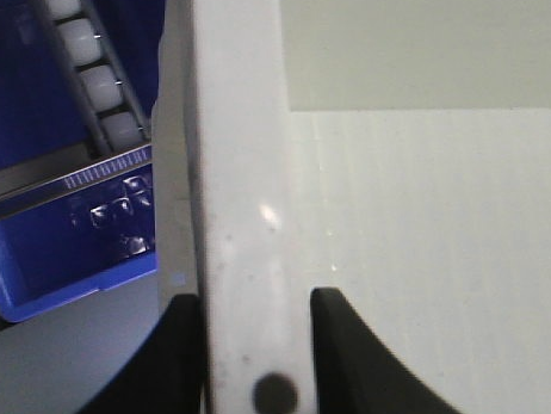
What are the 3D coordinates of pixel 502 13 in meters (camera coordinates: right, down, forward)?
(0.097, -0.083, 0.254)

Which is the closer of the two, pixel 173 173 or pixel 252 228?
pixel 252 228

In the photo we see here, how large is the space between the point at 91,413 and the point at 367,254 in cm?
24.8

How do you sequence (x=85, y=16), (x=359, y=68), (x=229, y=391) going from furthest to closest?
(x=85, y=16) > (x=359, y=68) > (x=229, y=391)

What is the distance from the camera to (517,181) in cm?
34.5

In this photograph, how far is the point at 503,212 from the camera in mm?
338

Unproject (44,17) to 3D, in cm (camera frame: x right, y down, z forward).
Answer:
(-17.3, -14.2, 43.4)

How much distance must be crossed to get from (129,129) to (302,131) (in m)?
0.162

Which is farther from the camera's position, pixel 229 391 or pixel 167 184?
pixel 167 184

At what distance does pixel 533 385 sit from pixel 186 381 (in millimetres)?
286

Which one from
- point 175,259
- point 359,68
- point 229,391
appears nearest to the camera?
point 229,391

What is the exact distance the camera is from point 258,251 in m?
0.096

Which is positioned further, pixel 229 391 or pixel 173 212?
pixel 173 212

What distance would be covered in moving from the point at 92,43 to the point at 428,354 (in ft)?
1.061

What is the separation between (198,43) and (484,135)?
27.0 centimetres

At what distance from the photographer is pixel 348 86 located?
31.0 centimetres

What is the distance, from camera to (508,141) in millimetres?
349

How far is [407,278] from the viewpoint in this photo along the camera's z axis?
0.317 m

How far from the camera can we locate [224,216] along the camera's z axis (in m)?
0.099

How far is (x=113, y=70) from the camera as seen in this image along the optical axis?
44.7cm

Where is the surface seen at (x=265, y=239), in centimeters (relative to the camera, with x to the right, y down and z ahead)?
(-0.2, 0.5, 9.7)

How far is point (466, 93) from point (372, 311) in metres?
0.128

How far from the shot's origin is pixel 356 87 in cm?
31.1
